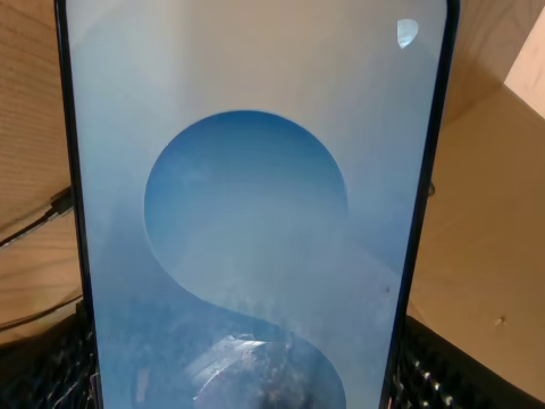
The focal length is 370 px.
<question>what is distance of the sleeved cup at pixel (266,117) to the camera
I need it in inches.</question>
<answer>no sleeved cup in this image</answer>
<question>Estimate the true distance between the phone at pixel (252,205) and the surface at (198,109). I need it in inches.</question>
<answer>0.8</answer>
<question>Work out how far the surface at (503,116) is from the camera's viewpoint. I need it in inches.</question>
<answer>30.3</answer>
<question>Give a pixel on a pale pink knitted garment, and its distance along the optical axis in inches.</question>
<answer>not in frame</answer>
